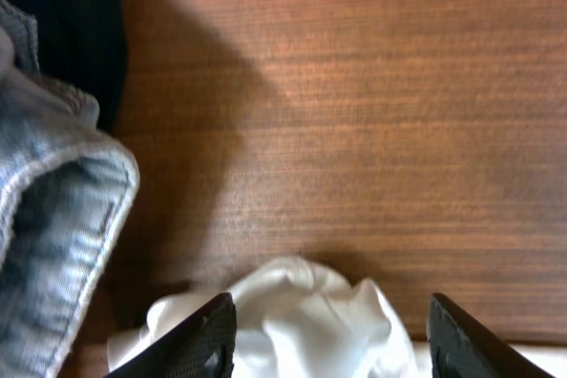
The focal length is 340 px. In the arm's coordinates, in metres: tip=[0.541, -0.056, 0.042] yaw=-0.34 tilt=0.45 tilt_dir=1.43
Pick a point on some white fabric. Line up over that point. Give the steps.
White fabric: pixel (320, 327)
Spot straight below the gripper: (342, 268)
Error right in the image ≈ -0.008 m
Error up in the image ≈ -0.021 m
Image right, in the arm's axes = (cos(yaw), sin(yaw)) = (cos(-0.34), sin(-0.34)) = (0.943, -0.333)
Image up, in the arm's axes = (-sin(yaw), cos(yaw)) = (0.333, 0.943)
Move = error right · image right + error up · image up = -0.008 · (0.943, -0.333) + (-0.021) · (0.333, 0.943) = (-0.015, -0.017) m
New position = tip + move = (0.541, -0.056) + (-0.015, -0.017) = (0.526, -0.073) m
Length of the move = √((-0.015)² + (-0.017)²) = 0.023 m
Lined up before moving (within 0.02 m)? 0.023 ≥ 0.02, so no
